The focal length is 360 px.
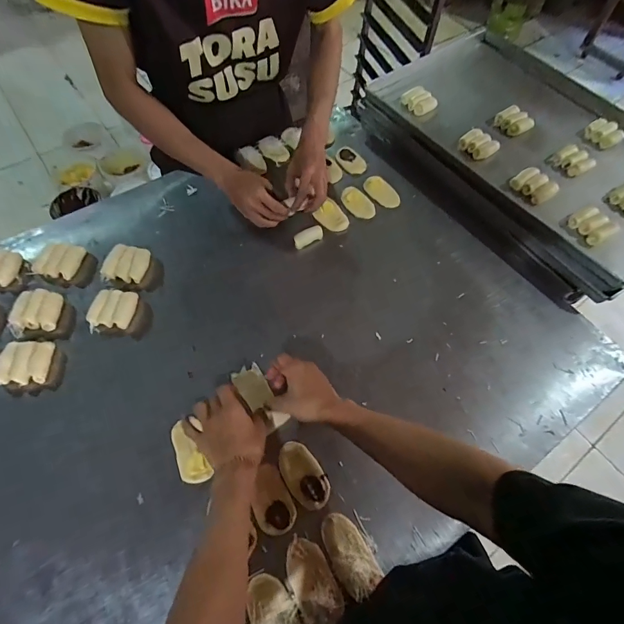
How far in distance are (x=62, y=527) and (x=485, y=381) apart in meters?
0.680

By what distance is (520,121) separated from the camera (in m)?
0.836

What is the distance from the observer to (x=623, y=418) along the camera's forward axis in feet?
4.586

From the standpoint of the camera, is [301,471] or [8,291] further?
[8,291]

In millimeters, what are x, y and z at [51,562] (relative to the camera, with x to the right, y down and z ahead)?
(-352, 338, 491)

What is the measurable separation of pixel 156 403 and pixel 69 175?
165.5cm

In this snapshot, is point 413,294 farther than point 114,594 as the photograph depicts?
Yes

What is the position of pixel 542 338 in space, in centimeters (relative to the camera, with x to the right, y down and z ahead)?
(41.5, 4.7, 65.5)

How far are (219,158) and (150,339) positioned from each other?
366mm

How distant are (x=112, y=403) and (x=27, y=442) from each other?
12.8cm

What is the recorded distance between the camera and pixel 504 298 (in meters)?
0.692

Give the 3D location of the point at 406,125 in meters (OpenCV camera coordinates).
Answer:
(0.218, -0.432, 0.841)

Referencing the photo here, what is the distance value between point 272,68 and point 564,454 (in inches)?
61.32

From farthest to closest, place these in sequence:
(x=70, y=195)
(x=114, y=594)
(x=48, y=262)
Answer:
(x=70, y=195) → (x=48, y=262) → (x=114, y=594)

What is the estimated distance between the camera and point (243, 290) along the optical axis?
2.292ft

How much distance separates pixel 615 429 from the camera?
1.388 meters

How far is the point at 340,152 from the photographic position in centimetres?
86.2

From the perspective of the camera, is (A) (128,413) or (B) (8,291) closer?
(A) (128,413)

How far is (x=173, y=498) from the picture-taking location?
52.7cm

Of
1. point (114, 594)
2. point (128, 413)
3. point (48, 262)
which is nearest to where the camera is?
point (114, 594)

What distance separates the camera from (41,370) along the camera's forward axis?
60.7 cm

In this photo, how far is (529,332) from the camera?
659 mm

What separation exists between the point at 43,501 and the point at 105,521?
0.100m
